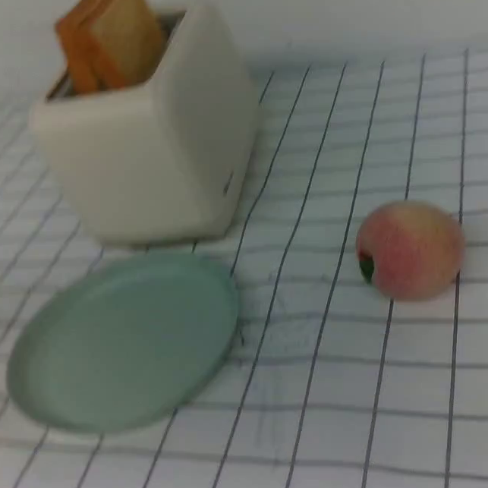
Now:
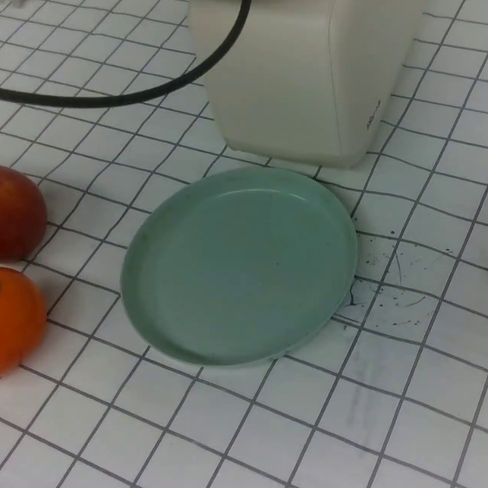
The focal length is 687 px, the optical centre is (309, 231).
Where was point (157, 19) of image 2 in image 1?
[25, 170]
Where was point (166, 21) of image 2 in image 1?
[33, 170]
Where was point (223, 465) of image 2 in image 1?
out of view
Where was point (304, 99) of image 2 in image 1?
[159, 170]
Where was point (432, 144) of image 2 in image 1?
[292, 203]
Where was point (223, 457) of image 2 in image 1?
out of view
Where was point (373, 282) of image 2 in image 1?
[259, 322]
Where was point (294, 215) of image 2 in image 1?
[176, 286]
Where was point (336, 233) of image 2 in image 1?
[217, 289]
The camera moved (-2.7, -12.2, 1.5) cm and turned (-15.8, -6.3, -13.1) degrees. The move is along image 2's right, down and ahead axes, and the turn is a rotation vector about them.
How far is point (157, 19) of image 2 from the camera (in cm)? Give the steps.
In image 1: (25, 170)
Lens distortion: small
Without the rotation = (25, 170) rotated by (15.8, 6.3, 13.1) degrees = (136, -82)
Disparity in y = -82 - 19 = -101 px
Pixels from centre = -82 - 231 = -313 px
Depth = (focal length * move down - pixels from centre * move ahead) / disparity = (687 * (-12.2) - (-313) * 1.5) / (-101) = (-8381.4 - (-469.5)) / (-101) = -7911.9 / (-101) = 78.3 cm
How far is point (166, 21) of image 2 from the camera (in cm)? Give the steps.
In image 1: (33, 170)
Lens distortion: small
Without the rotation = (33, 170) rotated by (15.8, 6.3, 13.1) degrees = (143, -80)
Disparity in y = -80 - 21 = -101 px
Pixels from centre = -80 - 231 = -311 px
Depth = (focal length * move down - pixels from centre * move ahead) / disparity = (687 * (-12.2) - (-311) * 1.5) / (-101) = (-8381.4 - (-466.5)) / (-101) = -7914.9 / (-101) = 78.4 cm
